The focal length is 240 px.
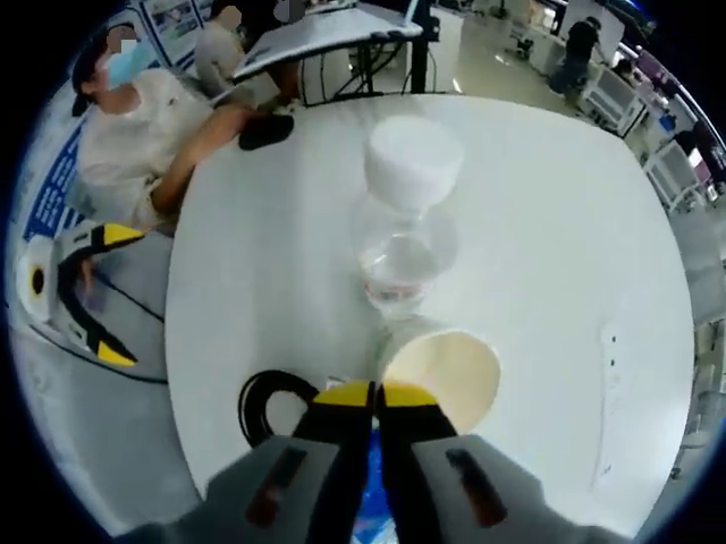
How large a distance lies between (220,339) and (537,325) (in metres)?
0.35

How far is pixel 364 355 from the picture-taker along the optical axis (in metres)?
0.21

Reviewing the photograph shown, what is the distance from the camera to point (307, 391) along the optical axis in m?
0.19

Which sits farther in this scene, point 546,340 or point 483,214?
point 483,214

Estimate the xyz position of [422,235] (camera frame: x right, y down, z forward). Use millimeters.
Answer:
(20, -17, 96)

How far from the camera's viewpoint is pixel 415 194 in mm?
70

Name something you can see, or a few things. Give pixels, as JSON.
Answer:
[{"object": "clear plastic bottle", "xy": [407, 214]}]

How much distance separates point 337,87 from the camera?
4.275 ft

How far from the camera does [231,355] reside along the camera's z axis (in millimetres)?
215

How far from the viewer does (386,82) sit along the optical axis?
142.2cm

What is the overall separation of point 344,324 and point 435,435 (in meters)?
0.17

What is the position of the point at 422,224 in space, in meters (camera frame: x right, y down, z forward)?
(0.020, -0.020, 0.093)

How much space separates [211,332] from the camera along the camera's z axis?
224mm

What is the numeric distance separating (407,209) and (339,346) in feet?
0.56

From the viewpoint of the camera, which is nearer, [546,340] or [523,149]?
[546,340]

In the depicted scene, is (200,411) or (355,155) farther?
(355,155)

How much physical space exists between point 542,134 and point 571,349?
387mm

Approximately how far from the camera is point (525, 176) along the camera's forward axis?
10.70 inches
